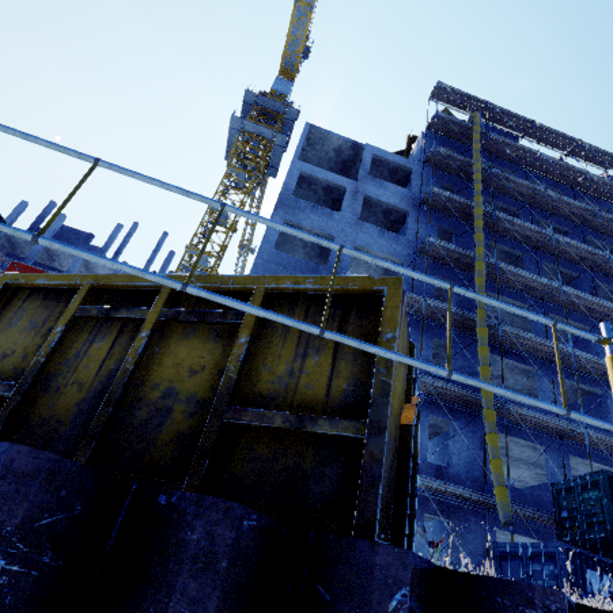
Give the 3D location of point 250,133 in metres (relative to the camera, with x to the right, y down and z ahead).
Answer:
(-5.79, -18.16, 44.82)

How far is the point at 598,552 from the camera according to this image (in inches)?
539

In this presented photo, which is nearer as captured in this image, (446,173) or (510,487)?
(510,487)

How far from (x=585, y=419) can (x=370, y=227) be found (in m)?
22.8

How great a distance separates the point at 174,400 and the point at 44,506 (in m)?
1.76

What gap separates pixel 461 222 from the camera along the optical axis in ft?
85.8

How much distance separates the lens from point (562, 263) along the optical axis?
27131 millimetres

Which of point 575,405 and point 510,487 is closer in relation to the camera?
point 510,487

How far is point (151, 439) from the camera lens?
2746 mm

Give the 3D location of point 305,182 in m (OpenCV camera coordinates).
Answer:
(-0.06, -7.65, 26.36)

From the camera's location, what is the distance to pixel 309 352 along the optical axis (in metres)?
2.82

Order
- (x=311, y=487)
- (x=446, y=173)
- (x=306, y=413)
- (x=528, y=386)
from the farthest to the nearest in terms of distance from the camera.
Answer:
(x=446, y=173)
(x=528, y=386)
(x=306, y=413)
(x=311, y=487)

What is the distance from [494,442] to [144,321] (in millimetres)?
16100

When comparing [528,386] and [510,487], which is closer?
[510,487]

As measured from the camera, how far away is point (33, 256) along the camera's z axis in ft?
144

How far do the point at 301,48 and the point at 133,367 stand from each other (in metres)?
51.0

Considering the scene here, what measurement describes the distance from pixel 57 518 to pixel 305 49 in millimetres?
61675

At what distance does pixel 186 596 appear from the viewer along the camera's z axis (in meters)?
1.09

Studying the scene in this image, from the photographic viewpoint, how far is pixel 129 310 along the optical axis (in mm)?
3393

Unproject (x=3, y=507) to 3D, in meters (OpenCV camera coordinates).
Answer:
(-0.72, 0.47, 1.08)

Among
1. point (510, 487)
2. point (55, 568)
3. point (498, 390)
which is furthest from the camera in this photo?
point (510, 487)

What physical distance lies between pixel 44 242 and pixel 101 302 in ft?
6.35

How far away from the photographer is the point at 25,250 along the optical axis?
4665 cm
